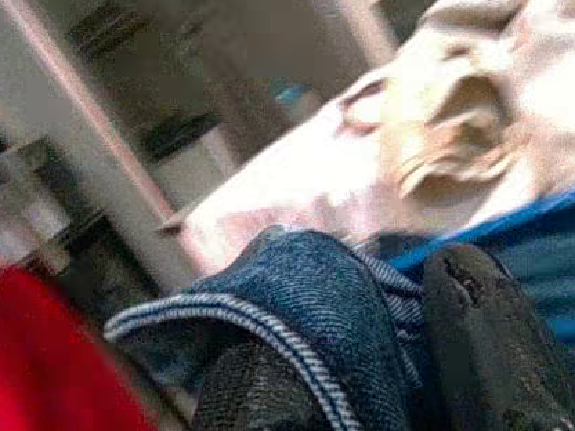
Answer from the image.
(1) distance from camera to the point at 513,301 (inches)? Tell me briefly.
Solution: Looks like 2.8 inches.
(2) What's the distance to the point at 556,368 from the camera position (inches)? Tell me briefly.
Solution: Estimated at 2.4 inches.
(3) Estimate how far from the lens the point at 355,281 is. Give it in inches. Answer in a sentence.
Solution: That's 3.3 inches.
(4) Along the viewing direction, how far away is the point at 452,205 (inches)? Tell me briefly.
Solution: Approximately 12.8 inches.
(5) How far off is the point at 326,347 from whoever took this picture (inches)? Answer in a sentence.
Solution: I'd say 2.6 inches.
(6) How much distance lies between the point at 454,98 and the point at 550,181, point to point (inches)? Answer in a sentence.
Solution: It's about 3.2 inches.
